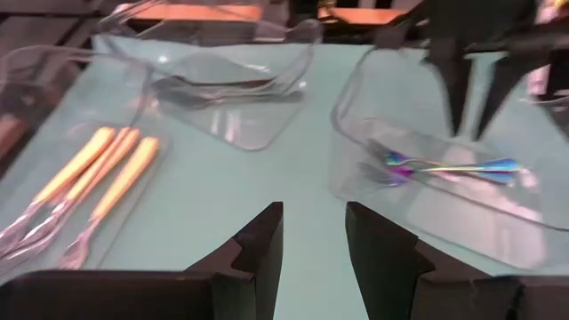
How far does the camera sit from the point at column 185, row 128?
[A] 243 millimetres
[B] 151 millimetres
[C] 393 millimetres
[C]
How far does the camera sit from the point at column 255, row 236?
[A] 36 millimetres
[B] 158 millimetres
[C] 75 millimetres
[C]
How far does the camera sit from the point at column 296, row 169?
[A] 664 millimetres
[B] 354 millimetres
[B]
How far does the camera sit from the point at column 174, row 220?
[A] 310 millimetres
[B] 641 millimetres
[A]
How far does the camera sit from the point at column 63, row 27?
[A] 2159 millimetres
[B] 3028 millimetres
[A]
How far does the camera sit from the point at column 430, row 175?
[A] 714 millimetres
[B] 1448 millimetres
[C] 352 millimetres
[C]
